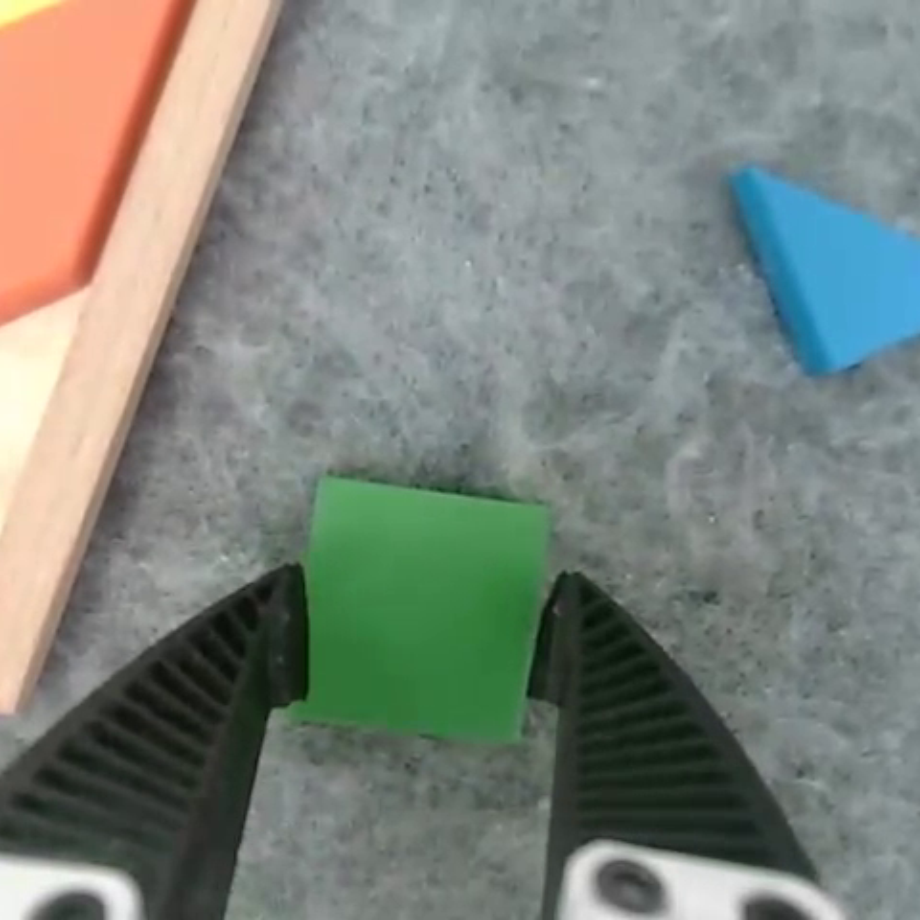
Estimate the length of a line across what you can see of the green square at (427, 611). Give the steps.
Physical size ~ 3.6 cm
Edges: (412, 733), (443, 493)
Apparent size = sqrt((443 - 412)**2 + (733 - 493)**2) = 242 px
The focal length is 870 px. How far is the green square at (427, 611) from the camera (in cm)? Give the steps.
Distance = focal length * physical size / apparent size = 870 * 3.6 / 242 = 12.9 cm
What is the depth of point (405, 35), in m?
0.140
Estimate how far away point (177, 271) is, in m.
0.130
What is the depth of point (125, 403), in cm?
12.9
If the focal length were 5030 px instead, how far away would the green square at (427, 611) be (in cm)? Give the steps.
Distance = focal length * physical size / apparent size = 5030 * 3.6 / 242 = 74.8 cm
